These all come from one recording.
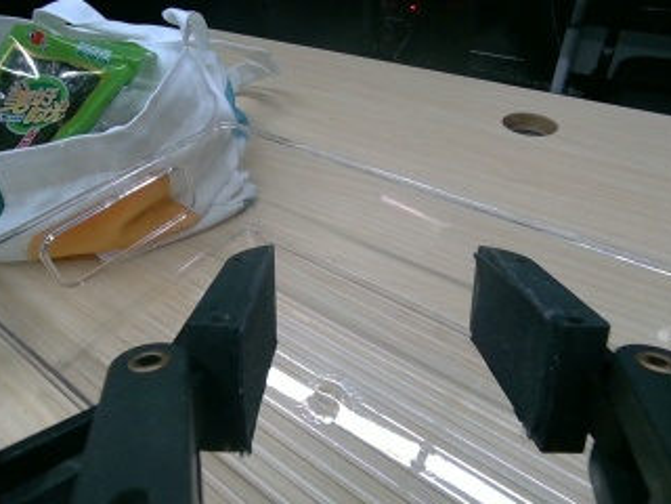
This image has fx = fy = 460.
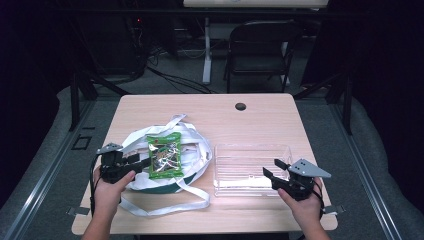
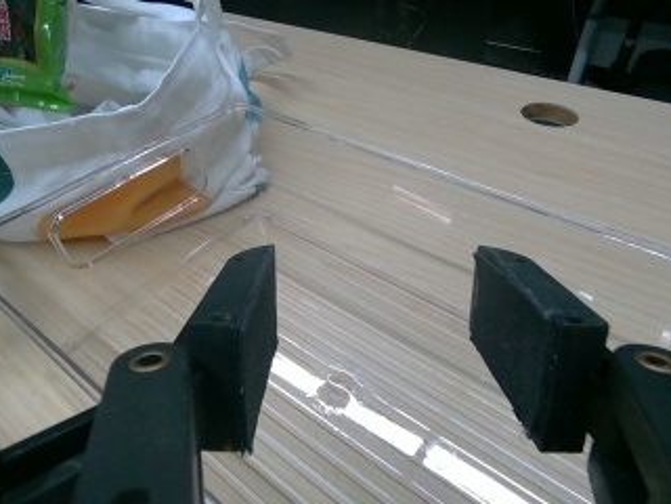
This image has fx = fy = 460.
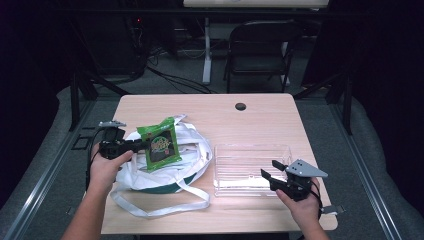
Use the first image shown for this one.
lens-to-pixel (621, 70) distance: 39.9 inches
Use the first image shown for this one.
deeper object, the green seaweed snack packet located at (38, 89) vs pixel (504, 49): Pixel (504, 49)
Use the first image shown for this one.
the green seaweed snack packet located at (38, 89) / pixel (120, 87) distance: 2.6 inches
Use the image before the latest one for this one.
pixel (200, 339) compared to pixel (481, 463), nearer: Pixel (200, 339)
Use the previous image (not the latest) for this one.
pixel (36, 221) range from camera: 10.2 inches
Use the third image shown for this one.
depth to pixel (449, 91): 17.7 inches
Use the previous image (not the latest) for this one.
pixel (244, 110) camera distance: 11.6 inches
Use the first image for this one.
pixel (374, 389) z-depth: 8.5 inches
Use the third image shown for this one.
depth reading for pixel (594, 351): 2.8 inches
